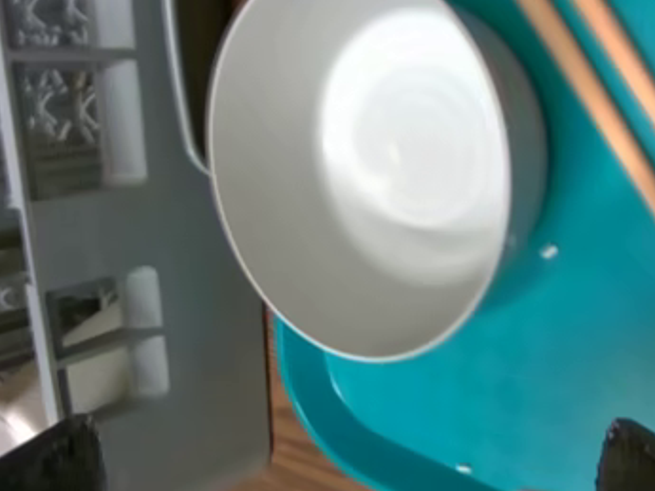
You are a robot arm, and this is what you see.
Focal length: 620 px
the surface at (580, 400) depth value (meters): 0.196
camera-nearest of the surface at (80, 490) and the surface at (602, 112): surface at (80, 490)
camera depth of the surface at (211, 488) (meters): 0.313
